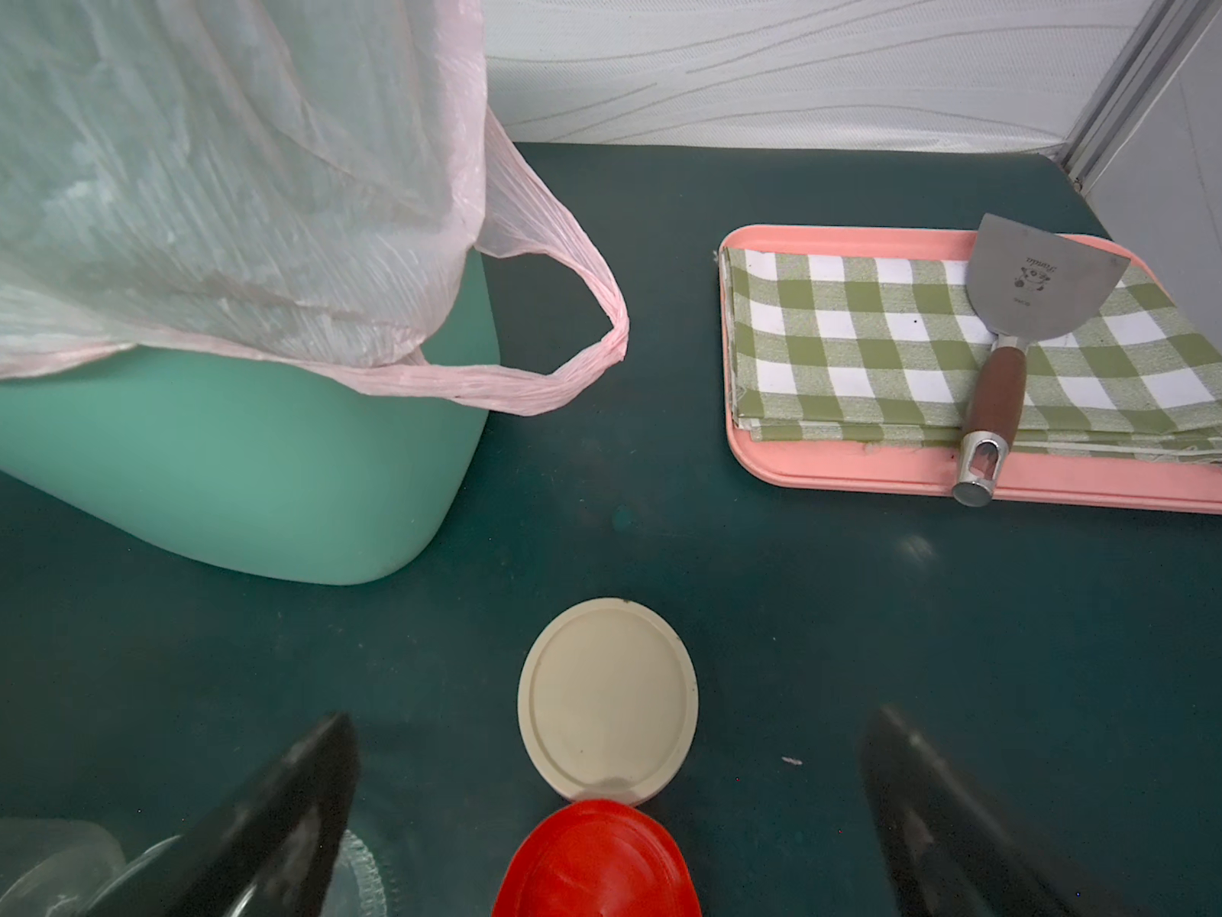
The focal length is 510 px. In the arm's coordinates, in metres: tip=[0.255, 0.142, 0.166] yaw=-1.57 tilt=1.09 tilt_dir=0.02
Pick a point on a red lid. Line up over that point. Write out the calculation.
Red lid: at (598, 864)
Spot straight below the gripper: (622, 797)
Offset right in the image ~ -0.009 m
Offset up in the image ~ -0.020 m
Image right, in the arm's axes = (cos(yaw), sin(yaw)) = (cos(-1.57), sin(-1.57)) = (0.001, -1.000)
Image up, in the arm's axes = (-sin(yaw), cos(yaw)) = (1.000, 0.001)
Move = offset right * image right + offset up * image up = -0.009 * (0.001, -1.000) + (-0.020) * (1.000, 0.001) = (-0.020, 0.009) m
Goal = tip + move = (0.255, 0.142) + (-0.020, 0.009) = (0.235, 0.151) m
Distance to move = sqrt((-0.020)**2 + 0.009**2) = 0.022 m
Already lined up (within 0.02 m)? 0.022 >= 0.02, so no
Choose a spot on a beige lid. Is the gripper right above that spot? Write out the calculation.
Beige lid: at (609, 685)
Spot straight below the gripper: (622, 797)
Offset right in the image ~ -0.005 m
Offset up in the image ~ 0.041 m
Image right, in the arm's axes = (cos(yaw), sin(yaw)) = (cos(-1.57), sin(-1.57)) = (0.001, -1.000)
Image up, in the arm's axes = (-sin(yaw), cos(yaw)) = (1.000, 0.001)
Move = offset right * image right + offset up * image up = -0.005 * (0.001, -1.000) + 0.041 * (1.000, 0.001) = (0.041, 0.005) m
Goal = tip + move = (0.255, 0.142) + (0.041, 0.005) = (0.296, 0.147) m
Distance to move = sqrt(0.041**2 + 0.005**2) = 0.041 m
Lined up (within 0.02 m)? 0.041 >= 0.02, so no
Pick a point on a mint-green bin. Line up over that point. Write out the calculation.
Mint-green bin: at (267, 472)
Spot straight below the gripper: (622, 797)
Offset right in the image ~ -0.129 m
Offset up in the image ~ 0.089 m
Image right, in the arm's axes = (cos(yaw), sin(yaw)) = (cos(-1.57), sin(-1.57)) = (0.001, -1.000)
Image up, in the arm's axes = (-sin(yaw), cos(yaw)) = (1.000, 0.001)
Move = offset right * image right + offset up * image up = -0.129 * (0.001, -1.000) + 0.089 * (1.000, 0.001) = (0.089, 0.129) m
Goal = tip + move = (0.255, 0.142) + (0.089, 0.129) = (0.344, 0.271) m
Distance to move = sqrt(0.089**2 + 0.129**2) = 0.157 m
Already lined up (within 0.02 m)? 0.157 >= 0.02, so no
